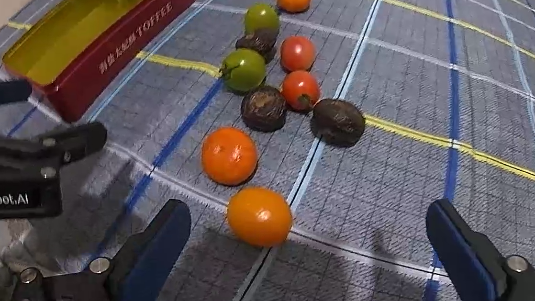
Prompt: Looking from the camera, on which side of the green fruit at (242, 71) would you fail to find the dark fruit at (338, 123), left or right?
Response: left

Prompt: For someone facing the camera, would it be right to tell them the green fruit at (242, 71) is on their left compared to the dark fruit at (338, 123)?
Response: no

